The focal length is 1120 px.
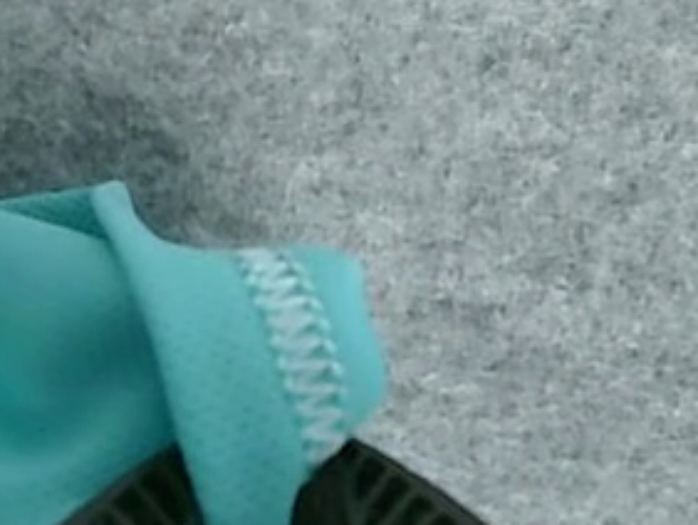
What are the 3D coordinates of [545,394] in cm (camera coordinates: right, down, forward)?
(3.1, 2.1, 17.5)

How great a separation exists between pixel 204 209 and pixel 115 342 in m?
0.043

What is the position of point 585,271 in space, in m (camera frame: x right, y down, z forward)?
(0.038, 0.001, 0.179)

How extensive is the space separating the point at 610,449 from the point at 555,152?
0.048 m

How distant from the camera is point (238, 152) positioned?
0.587 ft

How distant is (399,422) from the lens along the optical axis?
0.173 m

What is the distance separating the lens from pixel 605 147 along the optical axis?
18.3 centimetres

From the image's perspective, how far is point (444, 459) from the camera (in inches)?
6.77

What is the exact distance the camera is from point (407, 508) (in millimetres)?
112

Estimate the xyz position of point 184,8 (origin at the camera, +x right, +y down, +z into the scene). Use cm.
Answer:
(-2.7, -4.1, 18.4)

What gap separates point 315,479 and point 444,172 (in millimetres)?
72

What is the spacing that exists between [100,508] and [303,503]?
22 millimetres

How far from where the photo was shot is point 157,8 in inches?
7.23

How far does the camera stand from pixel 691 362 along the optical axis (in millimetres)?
178

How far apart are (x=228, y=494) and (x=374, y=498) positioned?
16mm

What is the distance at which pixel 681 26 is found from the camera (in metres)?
0.187

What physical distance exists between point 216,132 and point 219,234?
17mm

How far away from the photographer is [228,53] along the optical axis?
0.598 ft
